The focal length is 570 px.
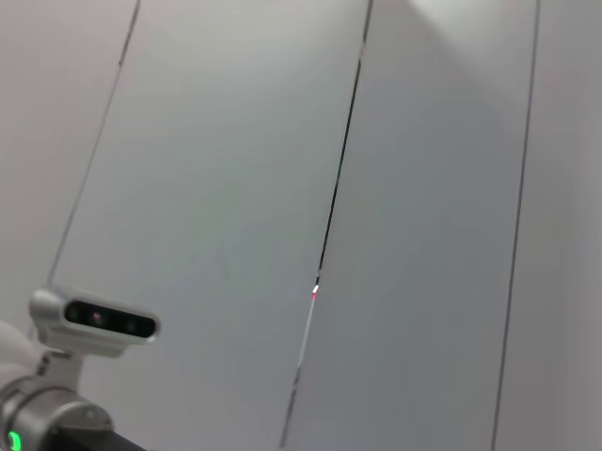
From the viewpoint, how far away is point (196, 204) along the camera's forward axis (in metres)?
0.862

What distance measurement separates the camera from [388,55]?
95.5cm

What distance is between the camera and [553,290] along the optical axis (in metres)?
0.879

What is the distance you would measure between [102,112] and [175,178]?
136 millimetres

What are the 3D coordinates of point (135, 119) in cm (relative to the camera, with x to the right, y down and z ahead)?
(-25.0, -15.6, 83.5)

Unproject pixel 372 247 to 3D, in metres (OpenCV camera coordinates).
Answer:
(0.105, 0.033, 0.912)

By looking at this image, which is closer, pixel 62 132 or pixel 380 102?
pixel 62 132

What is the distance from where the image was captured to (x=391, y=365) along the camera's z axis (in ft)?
2.917

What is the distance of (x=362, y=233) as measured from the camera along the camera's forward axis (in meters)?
0.915

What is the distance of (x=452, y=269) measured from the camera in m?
0.906

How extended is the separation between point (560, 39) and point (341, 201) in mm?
444

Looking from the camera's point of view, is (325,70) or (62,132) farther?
(325,70)

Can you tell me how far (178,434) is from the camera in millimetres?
812

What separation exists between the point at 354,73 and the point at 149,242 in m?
0.435

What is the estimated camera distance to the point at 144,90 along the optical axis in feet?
2.766

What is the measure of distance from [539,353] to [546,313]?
62 millimetres

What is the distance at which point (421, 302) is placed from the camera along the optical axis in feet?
2.955

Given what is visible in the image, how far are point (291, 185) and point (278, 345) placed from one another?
25.2 centimetres

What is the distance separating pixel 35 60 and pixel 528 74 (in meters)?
0.749

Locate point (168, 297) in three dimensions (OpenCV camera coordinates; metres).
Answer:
(-0.202, 0.103, 0.832)
